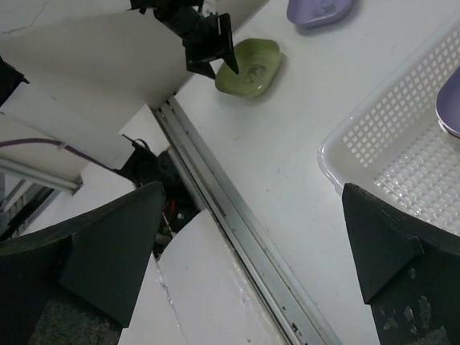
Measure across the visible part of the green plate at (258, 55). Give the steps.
Physical size ≈ 13.9 cm
Opposite edges: (234, 95), (265, 39)
Size in the image = √((265 − 234)² + (95 − 39)²) = 64 px
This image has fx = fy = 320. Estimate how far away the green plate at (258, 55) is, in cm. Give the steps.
Depth = focal length × physical size ÷ size in the image = 320 × 13.9 ÷ 64 = 69.5 cm
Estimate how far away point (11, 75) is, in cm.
38.0
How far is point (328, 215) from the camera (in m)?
0.485
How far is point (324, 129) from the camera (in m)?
0.551
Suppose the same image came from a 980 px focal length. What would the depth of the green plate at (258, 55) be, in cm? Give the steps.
Depth = focal length × physical size ÷ size in the image = 980 × 13.9 ÷ 64 = 212.8 cm
